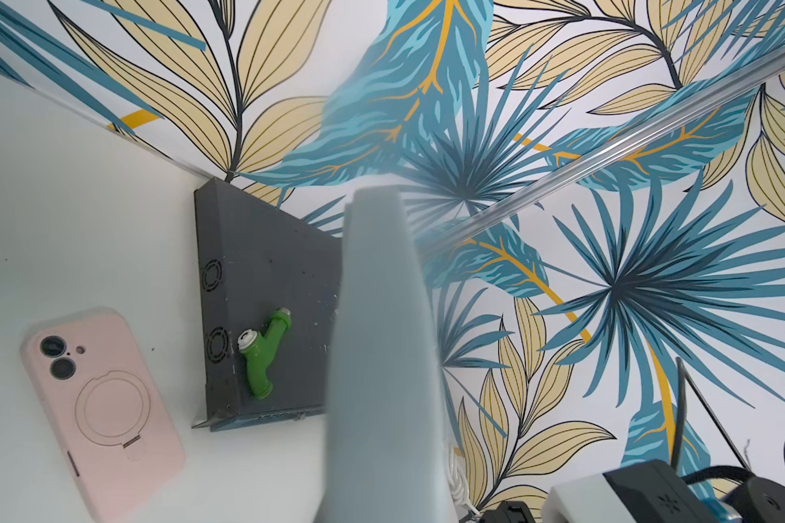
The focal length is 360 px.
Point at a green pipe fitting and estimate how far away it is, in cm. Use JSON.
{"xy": [257, 346], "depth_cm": 37.9}
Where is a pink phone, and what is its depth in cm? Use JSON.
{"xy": [83, 361], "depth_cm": 29.1}
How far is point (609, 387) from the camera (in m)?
0.69
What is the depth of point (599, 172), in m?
0.79
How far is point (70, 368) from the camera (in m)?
0.28
